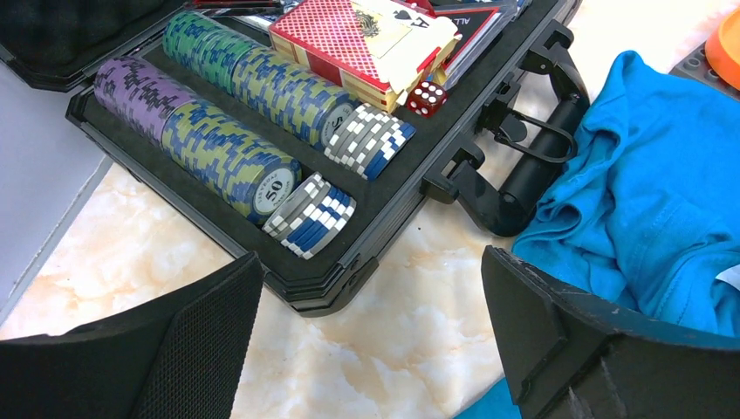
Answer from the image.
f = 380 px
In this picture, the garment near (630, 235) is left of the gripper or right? Right
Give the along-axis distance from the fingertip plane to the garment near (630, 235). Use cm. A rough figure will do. 3 centimeters
